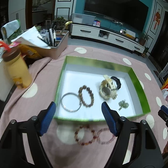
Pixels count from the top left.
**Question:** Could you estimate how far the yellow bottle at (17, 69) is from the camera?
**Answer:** 6.7 in

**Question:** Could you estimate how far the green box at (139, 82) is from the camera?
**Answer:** 9.8 in

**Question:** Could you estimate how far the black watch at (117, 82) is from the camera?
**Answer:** 12.4 in

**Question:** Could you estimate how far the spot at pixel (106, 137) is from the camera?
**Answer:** 7.3 in

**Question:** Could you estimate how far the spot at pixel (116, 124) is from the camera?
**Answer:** 2.8 in

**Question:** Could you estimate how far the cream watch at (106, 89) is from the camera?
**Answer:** 10.7 in

